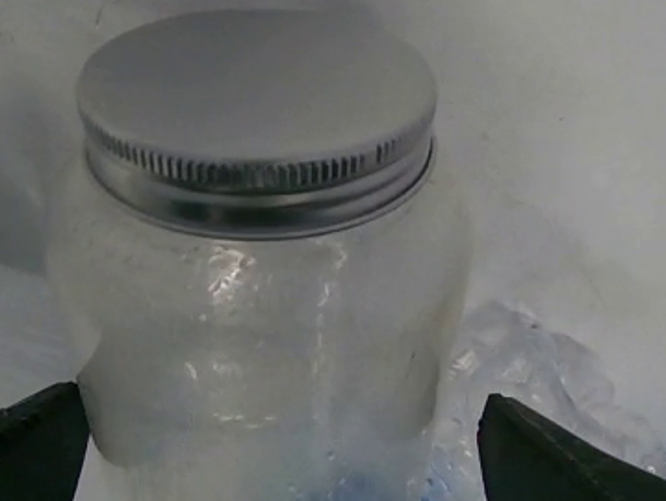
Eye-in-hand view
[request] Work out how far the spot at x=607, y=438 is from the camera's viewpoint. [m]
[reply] 0.29 meters
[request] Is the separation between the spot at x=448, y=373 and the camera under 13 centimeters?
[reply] No
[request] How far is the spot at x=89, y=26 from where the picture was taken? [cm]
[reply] 13 centimeters
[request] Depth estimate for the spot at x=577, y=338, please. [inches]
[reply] 9 inches
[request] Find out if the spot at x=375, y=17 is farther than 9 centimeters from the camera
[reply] Yes
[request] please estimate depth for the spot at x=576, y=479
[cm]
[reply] 9 centimeters
